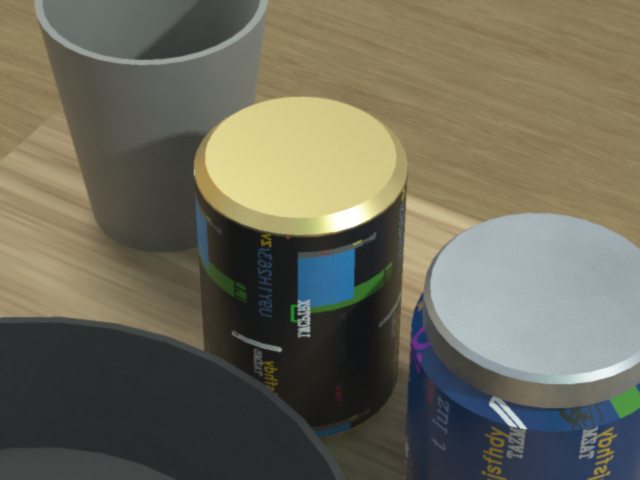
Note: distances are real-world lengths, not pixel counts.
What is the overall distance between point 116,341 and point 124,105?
9.4cm

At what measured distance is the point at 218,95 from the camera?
2.212ft

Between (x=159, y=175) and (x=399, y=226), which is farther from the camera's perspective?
(x=159, y=175)

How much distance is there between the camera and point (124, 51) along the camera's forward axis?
29.13 inches

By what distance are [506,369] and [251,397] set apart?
0.107 m

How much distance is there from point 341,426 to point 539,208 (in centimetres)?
110.1

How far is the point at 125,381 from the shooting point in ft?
2.086

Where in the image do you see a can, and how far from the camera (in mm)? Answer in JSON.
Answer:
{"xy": [304, 254], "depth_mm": 586}

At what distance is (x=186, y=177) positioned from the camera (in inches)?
27.52

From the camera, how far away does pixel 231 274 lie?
60.4cm

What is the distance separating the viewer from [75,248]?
2.403ft

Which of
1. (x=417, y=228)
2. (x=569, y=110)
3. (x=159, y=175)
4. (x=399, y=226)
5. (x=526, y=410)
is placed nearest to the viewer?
(x=526, y=410)

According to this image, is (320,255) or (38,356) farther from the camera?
(38,356)

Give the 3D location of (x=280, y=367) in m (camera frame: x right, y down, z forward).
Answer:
(-0.014, 0.045, 0.623)

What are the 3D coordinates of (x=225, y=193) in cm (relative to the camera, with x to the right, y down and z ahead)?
(-3.2, -1.6, 59.0)

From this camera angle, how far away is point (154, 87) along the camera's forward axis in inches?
25.93

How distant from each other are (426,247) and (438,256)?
0.488 feet

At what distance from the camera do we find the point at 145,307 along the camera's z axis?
2.318ft
